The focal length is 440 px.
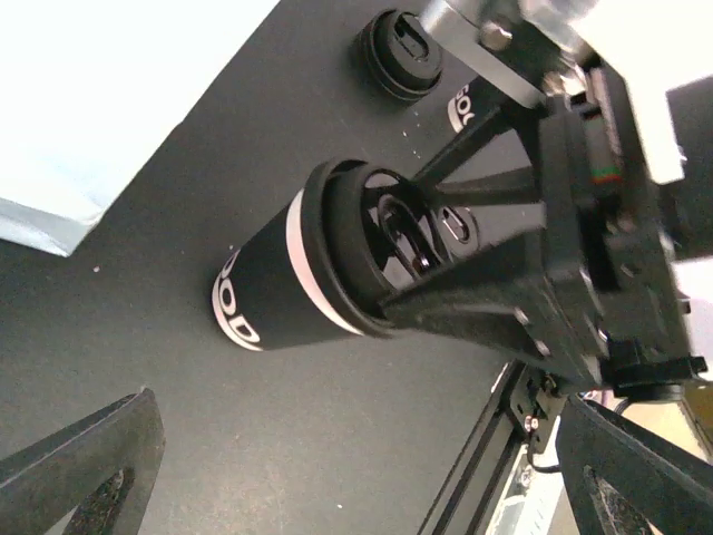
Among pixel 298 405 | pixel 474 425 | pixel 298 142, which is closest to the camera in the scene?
pixel 298 405

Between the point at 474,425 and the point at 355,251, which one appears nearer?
the point at 355,251

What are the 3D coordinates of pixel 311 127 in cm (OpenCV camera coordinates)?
(-3.8, -11.7, 35.7)

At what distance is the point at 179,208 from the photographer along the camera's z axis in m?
0.265

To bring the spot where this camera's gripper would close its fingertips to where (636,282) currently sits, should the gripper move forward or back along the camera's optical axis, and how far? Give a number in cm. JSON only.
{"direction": "forward", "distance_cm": 1.8}

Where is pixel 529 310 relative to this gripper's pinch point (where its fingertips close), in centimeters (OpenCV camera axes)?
(5.0, -2.1, 3.2)

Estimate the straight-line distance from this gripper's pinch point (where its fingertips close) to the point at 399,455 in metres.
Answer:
0.250

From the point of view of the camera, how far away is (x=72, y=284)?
21.7 centimetres

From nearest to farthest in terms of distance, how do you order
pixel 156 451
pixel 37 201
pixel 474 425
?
pixel 156 451
pixel 37 201
pixel 474 425

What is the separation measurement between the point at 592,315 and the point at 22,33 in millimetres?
164

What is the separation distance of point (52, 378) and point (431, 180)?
201 mm

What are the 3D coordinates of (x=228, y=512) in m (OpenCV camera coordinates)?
(-0.070, 0.131, 0.235)

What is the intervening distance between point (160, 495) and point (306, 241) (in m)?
0.151

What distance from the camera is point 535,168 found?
19.6 centimetres

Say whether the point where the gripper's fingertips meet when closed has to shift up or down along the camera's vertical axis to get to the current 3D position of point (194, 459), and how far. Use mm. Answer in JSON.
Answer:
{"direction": "down", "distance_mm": 68}

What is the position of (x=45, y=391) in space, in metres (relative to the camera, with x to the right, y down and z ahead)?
(-0.143, 0.056, 0.198)

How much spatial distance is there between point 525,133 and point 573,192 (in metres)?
0.066

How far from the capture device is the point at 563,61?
0.108 metres

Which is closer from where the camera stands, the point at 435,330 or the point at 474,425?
the point at 435,330

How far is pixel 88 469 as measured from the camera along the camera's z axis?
71 mm

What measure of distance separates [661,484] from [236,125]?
1.015 ft

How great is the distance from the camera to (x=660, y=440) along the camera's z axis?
7.1 cm

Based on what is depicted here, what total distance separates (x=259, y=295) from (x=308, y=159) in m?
0.166

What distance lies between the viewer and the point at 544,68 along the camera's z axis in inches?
4.29

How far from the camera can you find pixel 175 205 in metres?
0.264

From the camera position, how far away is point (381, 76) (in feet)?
1.356

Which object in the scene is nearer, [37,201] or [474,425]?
[37,201]
